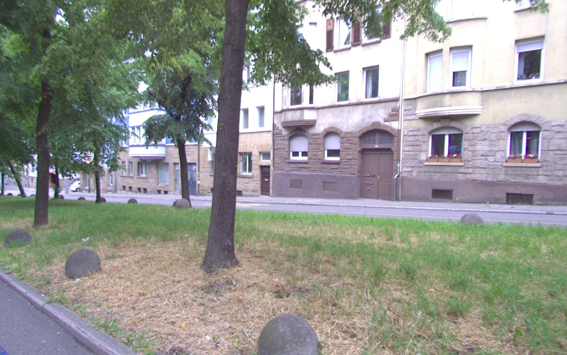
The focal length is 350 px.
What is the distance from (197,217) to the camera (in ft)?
31.9

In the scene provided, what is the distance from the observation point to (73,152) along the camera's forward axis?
63.6 ft

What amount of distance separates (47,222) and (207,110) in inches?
284

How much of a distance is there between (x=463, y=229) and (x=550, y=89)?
11.1 meters

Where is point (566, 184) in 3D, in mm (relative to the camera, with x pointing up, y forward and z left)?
(-245, 14053, -11106)

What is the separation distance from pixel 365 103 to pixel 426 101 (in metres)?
3.44

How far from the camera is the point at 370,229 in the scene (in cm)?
733

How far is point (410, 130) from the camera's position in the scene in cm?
1795

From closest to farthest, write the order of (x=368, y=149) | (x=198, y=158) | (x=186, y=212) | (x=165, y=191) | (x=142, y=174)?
(x=186, y=212) < (x=368, y=149) < (x=198, y=158) < (x=165, y=191) < (x=142, y=174)

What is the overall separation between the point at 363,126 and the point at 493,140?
249 inches

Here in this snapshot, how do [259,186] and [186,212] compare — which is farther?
[259,186]

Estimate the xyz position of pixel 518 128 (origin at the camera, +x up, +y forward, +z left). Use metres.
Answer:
(2.03, 15.21, -9.99)

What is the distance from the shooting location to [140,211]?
1301 cm

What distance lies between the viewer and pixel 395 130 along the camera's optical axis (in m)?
18.5

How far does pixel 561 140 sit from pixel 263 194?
16.8 meters

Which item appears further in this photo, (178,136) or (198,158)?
(198,158)

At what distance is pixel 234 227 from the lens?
7802mm

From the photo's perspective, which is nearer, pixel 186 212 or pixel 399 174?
pixel 186 212

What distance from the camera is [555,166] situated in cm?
1425

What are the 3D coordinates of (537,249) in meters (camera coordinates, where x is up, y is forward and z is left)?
(-0.97, 4.97, -3.54)

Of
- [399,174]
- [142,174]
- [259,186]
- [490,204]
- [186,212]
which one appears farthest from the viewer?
[142,174]

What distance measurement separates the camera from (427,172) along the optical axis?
1743 centimetres

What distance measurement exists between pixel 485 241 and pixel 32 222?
12.4 m
